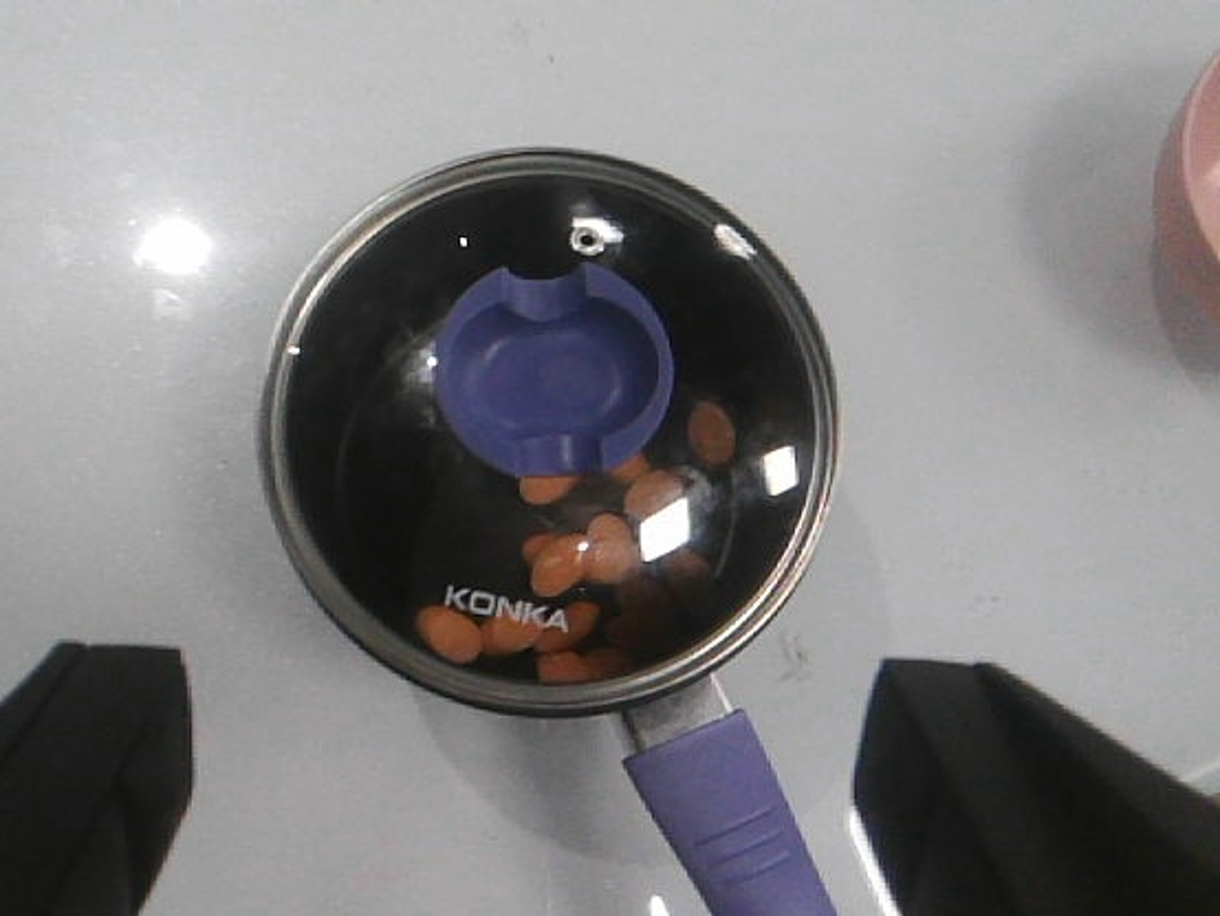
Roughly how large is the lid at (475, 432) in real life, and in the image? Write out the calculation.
Physical size: about 16.7 cm
Edge pixels: (267, 432), (835, 432)
Size in pixels = 835 - 267 = 568 px
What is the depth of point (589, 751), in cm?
38.7
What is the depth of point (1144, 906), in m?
0.075
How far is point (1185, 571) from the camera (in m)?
0.401
